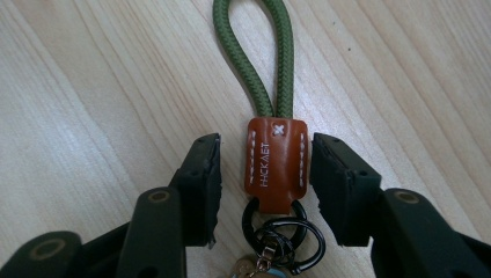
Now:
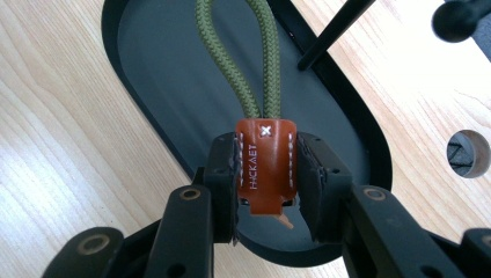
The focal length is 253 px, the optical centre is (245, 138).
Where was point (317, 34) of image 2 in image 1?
out of view
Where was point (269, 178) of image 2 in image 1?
moved
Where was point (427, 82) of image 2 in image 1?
out of view
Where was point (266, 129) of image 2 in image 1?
moved
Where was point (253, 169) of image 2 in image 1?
moved
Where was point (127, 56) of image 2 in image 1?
out of view
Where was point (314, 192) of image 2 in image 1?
on the gripper
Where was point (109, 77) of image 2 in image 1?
out of view
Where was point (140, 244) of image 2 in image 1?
on the gripper
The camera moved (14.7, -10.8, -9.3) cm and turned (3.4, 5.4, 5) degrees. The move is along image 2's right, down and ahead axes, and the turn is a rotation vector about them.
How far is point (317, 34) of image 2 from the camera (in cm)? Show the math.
Match in image 1: out of view, so can't triangulate
Depth ≈ 24.3 cm
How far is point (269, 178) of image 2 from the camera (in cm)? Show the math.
Match in image 1: it moved, so can't triangulate
Depth ≈ 9.7 cm
